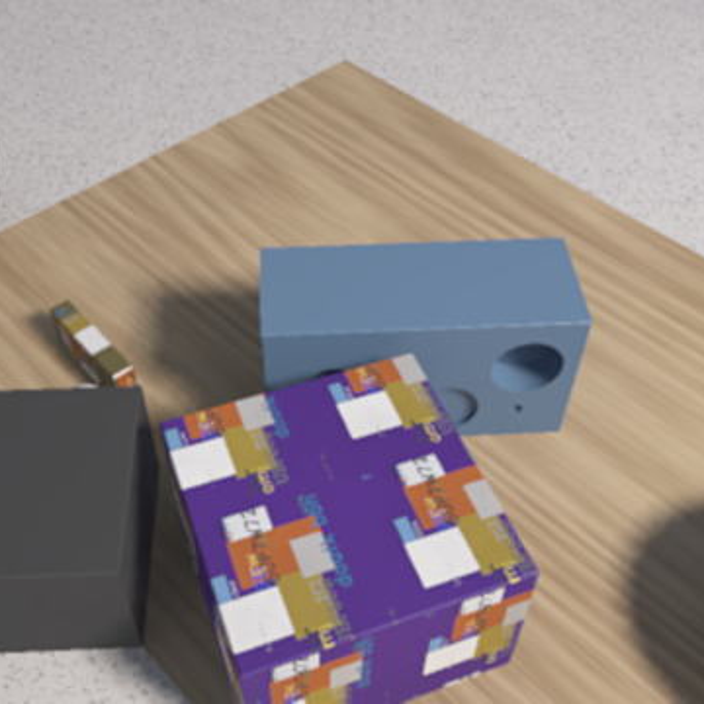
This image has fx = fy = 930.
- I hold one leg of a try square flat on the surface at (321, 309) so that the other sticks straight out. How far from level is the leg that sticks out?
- approximately 90°
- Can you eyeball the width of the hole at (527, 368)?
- approximately 3 centimetres
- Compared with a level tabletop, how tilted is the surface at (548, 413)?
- approximately 90°
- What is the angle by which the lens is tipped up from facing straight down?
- approximately 43°
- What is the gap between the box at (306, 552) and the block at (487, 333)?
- approximately 1 centimetre
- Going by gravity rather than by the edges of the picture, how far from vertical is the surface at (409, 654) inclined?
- approximately 0°
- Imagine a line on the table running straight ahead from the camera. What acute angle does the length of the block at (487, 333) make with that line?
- approximately 84°
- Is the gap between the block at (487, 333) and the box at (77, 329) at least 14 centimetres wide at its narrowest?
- no
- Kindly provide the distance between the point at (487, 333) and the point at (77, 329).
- approximately 21 centimetres
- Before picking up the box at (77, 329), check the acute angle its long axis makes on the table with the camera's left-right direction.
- approximately 48°
